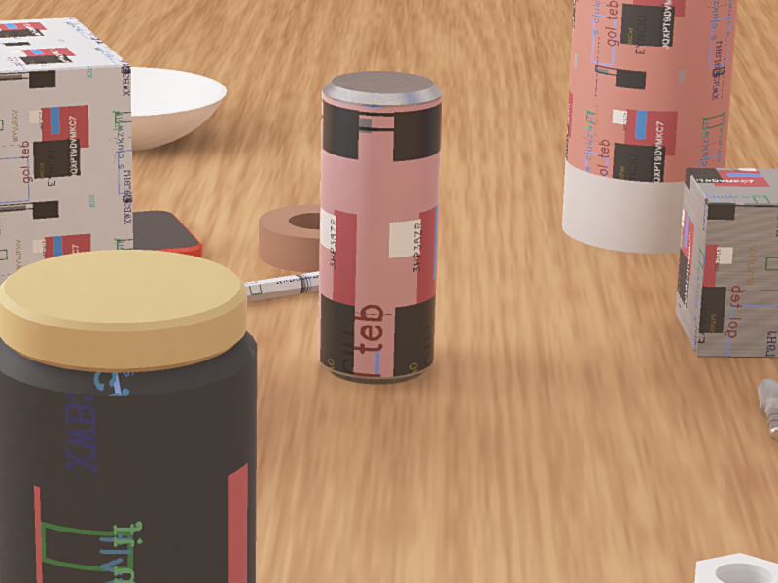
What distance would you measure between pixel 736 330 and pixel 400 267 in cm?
17.2

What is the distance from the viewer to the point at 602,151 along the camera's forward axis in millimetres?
1184

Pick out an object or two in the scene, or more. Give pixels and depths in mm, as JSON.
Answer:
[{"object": "can", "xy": [378, 225], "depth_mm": 964}]

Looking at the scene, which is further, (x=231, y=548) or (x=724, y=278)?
(x=724, y=278)

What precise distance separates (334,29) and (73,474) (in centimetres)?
114.4

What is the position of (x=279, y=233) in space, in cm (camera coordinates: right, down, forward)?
(-5.7, -3.0, 114.4)

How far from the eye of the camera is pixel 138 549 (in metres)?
0.636

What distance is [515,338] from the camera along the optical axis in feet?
3.462

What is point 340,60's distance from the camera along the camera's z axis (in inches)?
64.32

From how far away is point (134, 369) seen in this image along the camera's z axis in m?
0.622

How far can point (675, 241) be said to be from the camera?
1.193 m

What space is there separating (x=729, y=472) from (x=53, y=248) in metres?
0.290

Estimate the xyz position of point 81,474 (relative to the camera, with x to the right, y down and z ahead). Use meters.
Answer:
(-0.088, 0.052, 0.628)

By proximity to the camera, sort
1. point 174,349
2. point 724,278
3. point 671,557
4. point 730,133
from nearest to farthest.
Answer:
point 174,349, point 671,557, point 724,278, point 730,133

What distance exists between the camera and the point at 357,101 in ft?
3.115

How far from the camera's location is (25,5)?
1.804 meters

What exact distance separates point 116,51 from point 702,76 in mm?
608

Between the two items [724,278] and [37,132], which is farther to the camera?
[724,278]
